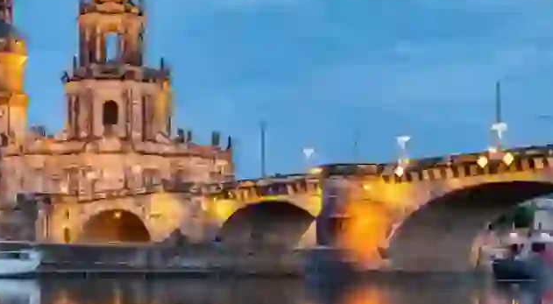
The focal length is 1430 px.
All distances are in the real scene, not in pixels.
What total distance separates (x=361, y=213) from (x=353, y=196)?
3.46ft

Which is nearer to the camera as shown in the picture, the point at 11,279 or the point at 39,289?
the point at 39,289

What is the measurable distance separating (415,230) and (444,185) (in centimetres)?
590

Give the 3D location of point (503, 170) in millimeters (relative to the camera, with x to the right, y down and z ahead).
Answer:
(10617, 863, 67202)

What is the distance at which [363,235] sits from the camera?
258 ft

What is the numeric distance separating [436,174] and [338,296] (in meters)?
17.8

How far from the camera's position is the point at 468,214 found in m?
79.7

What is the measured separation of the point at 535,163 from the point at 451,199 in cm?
1023

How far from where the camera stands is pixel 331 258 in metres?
77.7

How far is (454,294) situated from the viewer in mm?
57627

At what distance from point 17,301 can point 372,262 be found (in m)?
34.5

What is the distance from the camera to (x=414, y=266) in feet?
259

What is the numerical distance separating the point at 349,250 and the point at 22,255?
1767cm

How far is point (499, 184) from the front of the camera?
68632 mm

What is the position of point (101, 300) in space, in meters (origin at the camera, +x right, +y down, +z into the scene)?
(-6.05, 5.14, 49.33)

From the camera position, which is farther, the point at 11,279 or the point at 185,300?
the point at 11,279

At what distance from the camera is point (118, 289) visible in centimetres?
6104

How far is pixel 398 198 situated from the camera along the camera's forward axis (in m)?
77.4

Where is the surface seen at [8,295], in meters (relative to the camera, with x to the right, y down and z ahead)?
(-9.53, 5.11, 50.79)

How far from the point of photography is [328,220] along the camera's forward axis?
7982 cm
